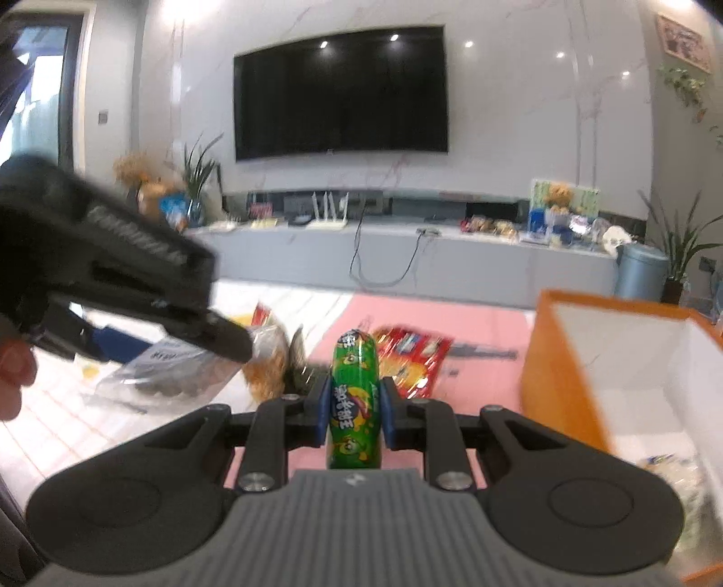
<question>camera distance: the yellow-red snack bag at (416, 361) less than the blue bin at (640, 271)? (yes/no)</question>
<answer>Yes.</answer>
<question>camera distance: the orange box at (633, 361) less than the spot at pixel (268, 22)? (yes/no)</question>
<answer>Yes.</answer>
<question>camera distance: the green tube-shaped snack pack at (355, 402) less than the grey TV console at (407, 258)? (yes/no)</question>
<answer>Yes.</answer>
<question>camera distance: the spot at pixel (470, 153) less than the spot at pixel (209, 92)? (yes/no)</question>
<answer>Yes.</answer>
